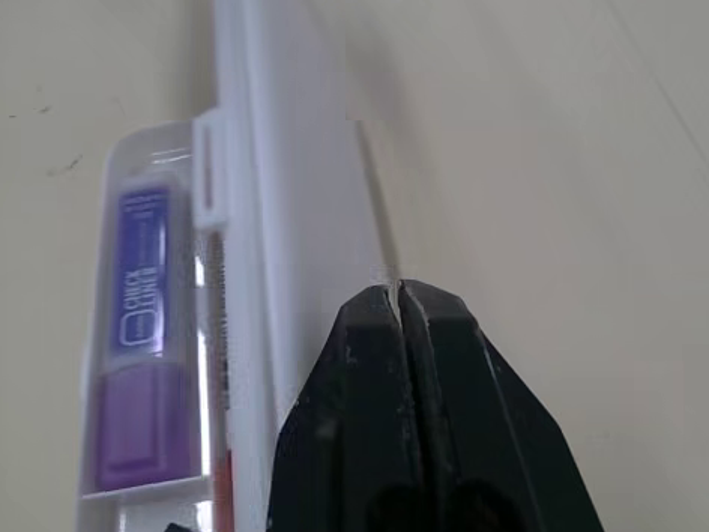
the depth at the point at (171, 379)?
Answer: 18.5 centimetres
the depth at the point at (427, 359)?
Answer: 7.1 centimetres
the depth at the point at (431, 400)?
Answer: 6.6 centimetres
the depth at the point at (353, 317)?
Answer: 7.8 centimetres
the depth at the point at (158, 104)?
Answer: 26.5 centimetres
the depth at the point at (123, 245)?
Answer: 20.4 centimetres
